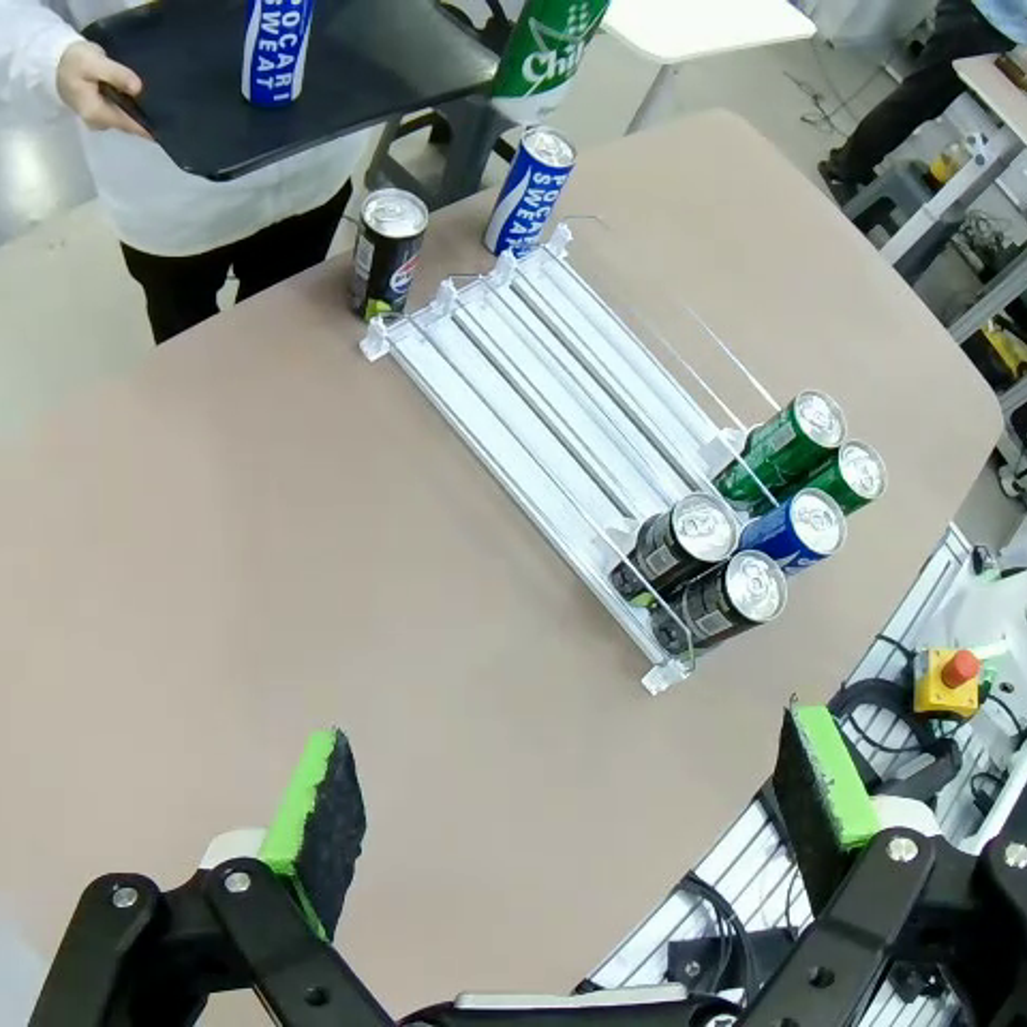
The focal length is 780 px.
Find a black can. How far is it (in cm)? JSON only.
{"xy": [687, 540], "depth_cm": 51.6}
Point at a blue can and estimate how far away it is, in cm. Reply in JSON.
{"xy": [279, 31], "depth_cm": 48.9}
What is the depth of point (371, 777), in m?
0.52
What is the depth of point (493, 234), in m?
0.70
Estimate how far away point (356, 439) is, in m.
0.61
